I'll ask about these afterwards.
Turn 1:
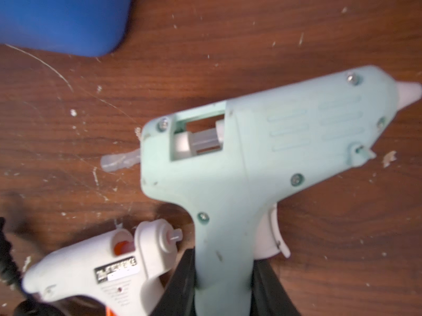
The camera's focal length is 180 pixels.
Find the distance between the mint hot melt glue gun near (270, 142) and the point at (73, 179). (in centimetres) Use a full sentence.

Taking depth into account, the mint hot melt glue gun near (270, 142) and the point at (73, 179) are 14.9cm apart.

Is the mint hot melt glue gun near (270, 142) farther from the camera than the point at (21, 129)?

No

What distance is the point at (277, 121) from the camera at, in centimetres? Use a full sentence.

Relative to the camera, the point at (277, 121) sits at a depth of 6.9cm.

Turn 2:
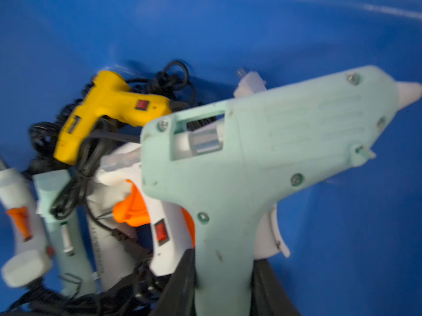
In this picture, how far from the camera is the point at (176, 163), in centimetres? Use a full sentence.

Along the camera's viewing axis, the point at (176, 163) is 7.4cm out.

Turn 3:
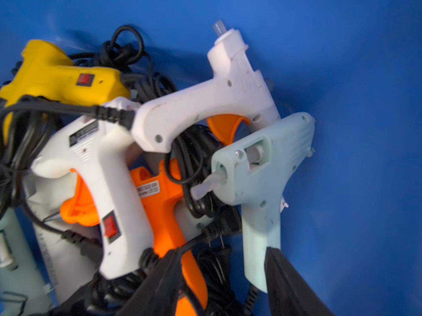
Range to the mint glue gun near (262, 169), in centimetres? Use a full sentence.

The mint glue gun near (262, 169) lies at roughly 10.5cm from the camera.

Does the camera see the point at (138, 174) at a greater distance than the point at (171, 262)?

Yes

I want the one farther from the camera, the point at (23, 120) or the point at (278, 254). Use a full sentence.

Depth comparison of the point at (23, 120) and the point at (278, 254): the farther is the point at (23, 120).

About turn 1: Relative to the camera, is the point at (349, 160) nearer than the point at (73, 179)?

Yes

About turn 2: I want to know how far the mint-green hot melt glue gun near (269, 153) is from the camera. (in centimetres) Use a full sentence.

From the look of it, the mint-green hot melt glue gun near (269, 153) is 7.1cm from the camera.

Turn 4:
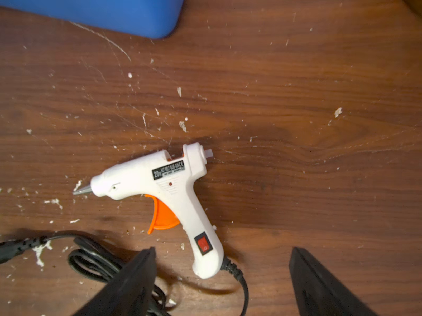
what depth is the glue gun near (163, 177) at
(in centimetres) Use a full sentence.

The glue gun near (163, 177) has a depth from the camera of 16.2cm.

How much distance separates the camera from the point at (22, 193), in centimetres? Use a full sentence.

In camera coordinates, the point at (22, 193) has a depth of 19.1cm.

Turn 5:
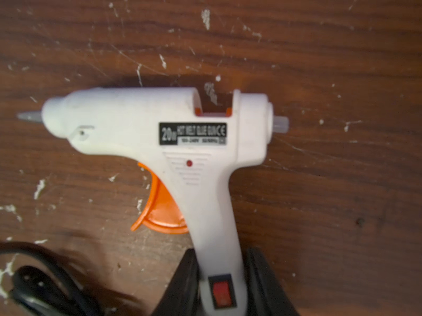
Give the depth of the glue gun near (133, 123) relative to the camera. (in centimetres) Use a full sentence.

From the viewpoint of this photo, the glue gun near (133, 123) is 7.3cm away.

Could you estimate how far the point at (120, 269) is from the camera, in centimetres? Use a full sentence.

The z-distance from the camera to the point at (120, 269) is 10.7cm.

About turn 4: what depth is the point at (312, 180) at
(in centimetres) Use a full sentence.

The camera sees the point at (312, 180) at a depth of 17.4cm.

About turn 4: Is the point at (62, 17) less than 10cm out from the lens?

No

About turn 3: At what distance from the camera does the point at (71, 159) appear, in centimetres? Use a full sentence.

The camera sees the point at (71, 159) at a depth of 12.4cm.

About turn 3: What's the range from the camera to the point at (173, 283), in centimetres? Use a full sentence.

Looking through the camera, the point at (173, 283) is about 8.0cm away.

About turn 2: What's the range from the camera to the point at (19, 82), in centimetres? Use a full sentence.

The depth of the point at (19, 82) is 20.1cm.

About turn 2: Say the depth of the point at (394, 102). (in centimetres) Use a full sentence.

The camera is separated from the point at (394, 102) by 6.9cm.

